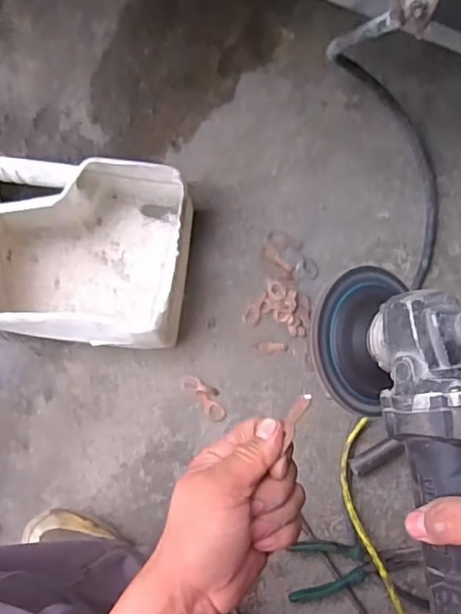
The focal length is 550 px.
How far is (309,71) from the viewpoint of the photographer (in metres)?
0.837

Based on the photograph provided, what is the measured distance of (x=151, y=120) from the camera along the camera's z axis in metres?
0.858

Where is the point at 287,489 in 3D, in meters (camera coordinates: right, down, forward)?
(0.034, 0.112, 0.325)

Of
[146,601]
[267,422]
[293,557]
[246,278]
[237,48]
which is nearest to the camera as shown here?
[146,601]

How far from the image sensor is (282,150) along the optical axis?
0.817 m

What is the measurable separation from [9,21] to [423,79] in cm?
52.9

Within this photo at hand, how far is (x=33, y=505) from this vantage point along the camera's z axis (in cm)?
73.4

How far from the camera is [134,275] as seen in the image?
2.599ft

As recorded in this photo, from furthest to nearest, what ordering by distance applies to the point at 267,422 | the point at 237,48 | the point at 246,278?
the point at 237,48 → the point at 246,278 → the point at 267,422

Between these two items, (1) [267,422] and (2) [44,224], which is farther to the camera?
(2) [44,224]

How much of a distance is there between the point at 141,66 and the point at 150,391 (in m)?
0.430

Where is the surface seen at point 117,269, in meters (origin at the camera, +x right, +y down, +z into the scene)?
(-0.141, -0.037, 0.796)

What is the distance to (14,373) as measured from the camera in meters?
0.777

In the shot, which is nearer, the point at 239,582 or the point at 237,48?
the point at 239,582

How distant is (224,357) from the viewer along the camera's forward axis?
2.466 feet

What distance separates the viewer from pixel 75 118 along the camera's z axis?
849 millimetres

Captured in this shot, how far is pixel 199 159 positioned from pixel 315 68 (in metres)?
0.195

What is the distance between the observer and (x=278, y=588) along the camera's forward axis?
0.674 meters

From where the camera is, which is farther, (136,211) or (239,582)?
(136,211)

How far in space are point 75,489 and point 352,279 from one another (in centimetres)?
52.3

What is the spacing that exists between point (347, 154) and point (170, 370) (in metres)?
0.373

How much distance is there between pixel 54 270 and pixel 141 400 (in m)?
0.199

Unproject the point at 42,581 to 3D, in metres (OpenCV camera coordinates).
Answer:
(-0.145, 0.210, 0.413)
